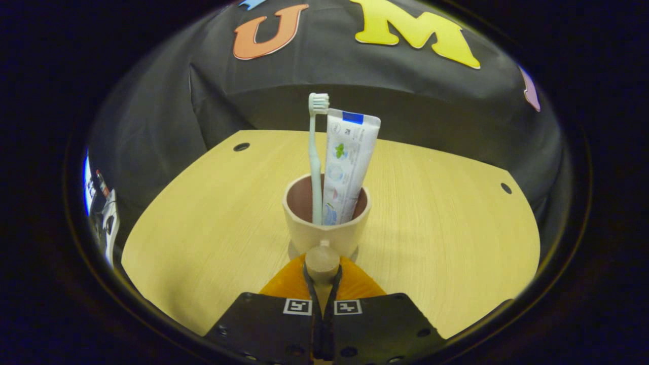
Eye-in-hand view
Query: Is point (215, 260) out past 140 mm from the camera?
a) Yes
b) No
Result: a
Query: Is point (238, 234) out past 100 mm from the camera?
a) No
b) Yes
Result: b
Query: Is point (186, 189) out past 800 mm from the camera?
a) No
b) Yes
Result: a
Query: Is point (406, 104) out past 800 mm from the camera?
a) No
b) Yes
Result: a
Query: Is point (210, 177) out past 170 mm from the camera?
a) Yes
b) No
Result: a
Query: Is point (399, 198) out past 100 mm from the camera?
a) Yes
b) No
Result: a
